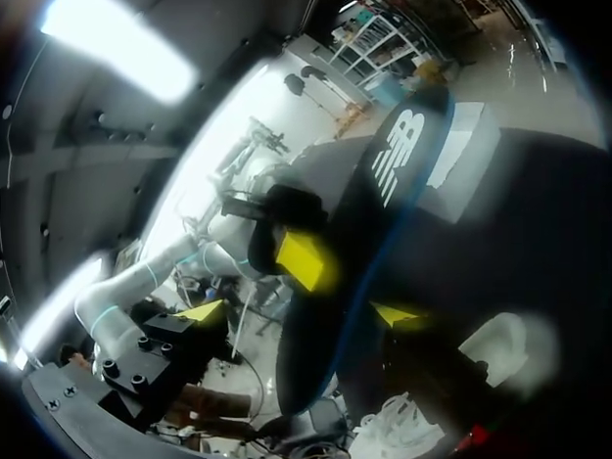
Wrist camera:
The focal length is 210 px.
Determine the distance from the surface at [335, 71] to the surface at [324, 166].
roughly 410.3 cm
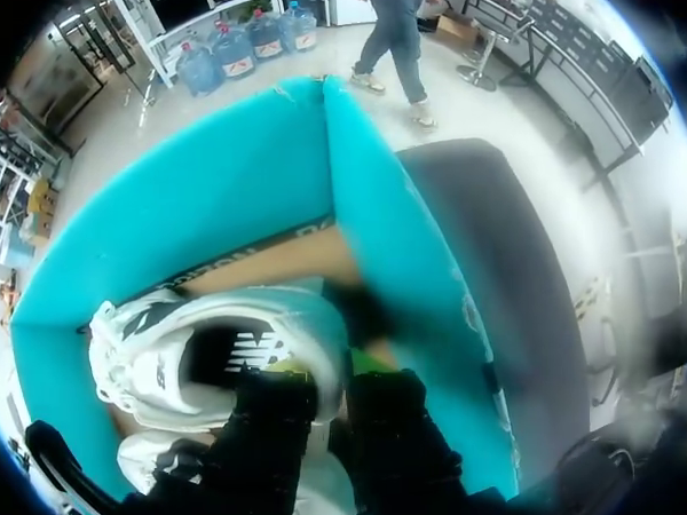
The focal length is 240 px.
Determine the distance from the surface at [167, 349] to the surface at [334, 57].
roughly 205.1 cm
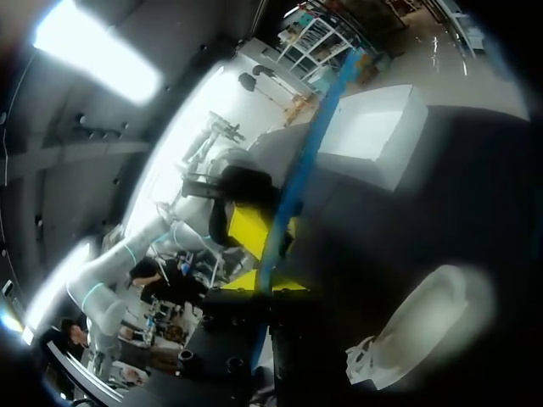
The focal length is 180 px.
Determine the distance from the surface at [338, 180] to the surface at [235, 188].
roughly 43.3 cm
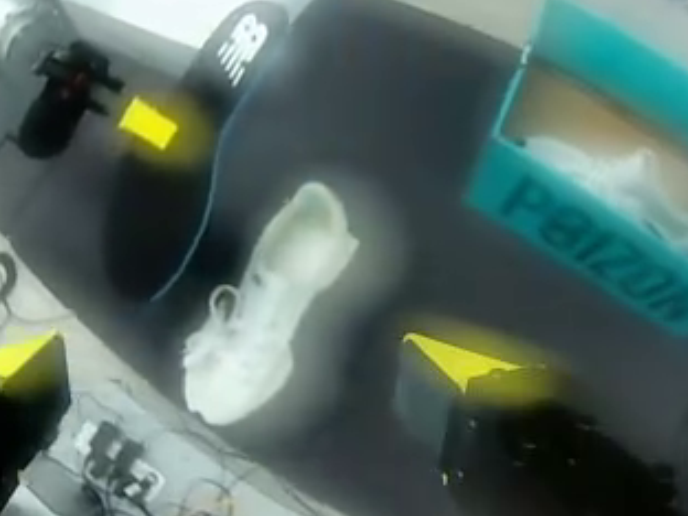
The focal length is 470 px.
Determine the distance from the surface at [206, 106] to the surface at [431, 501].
roughly 48.7 cm
